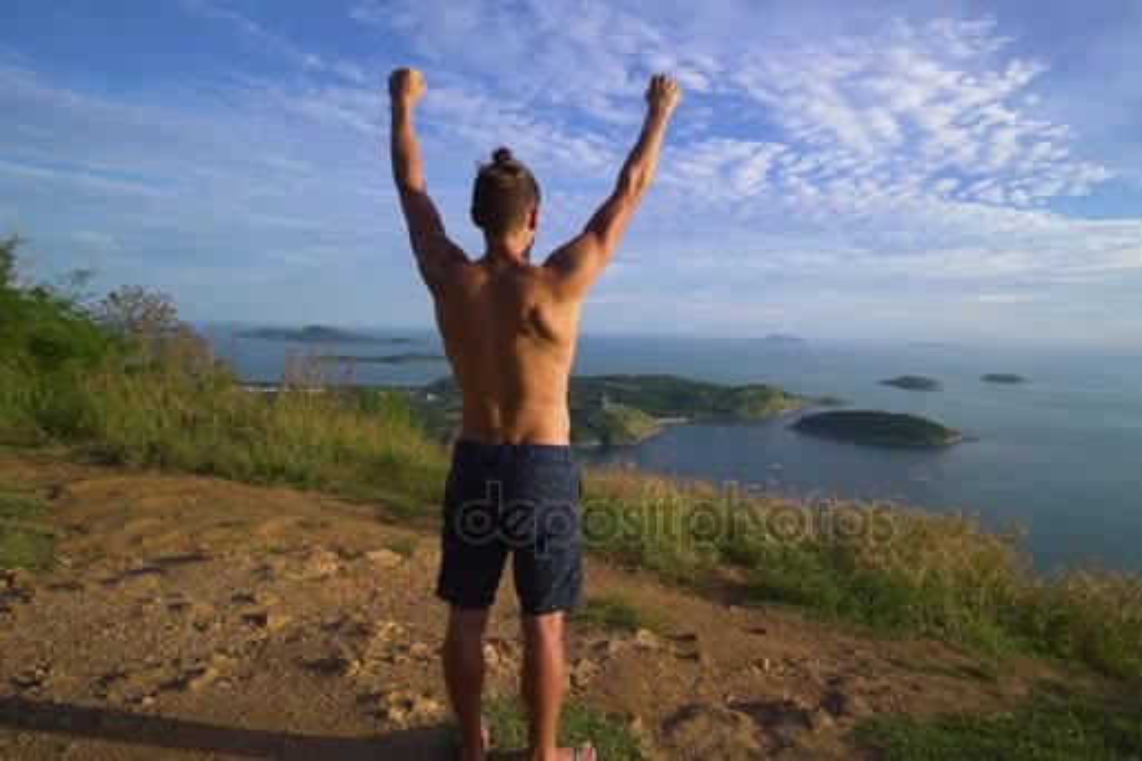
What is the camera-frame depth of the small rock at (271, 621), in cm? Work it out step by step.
Edges: (245, 619), (292, 619)
Real size parallel to the image plane ≈ 19.9 cm
Size in pixels = 292 - 245 = 47 px
Focal length ≈ 750 px
Distance = focal length * real size / size in pixels = 750 * 19.9 / 47 = 317.6 cm
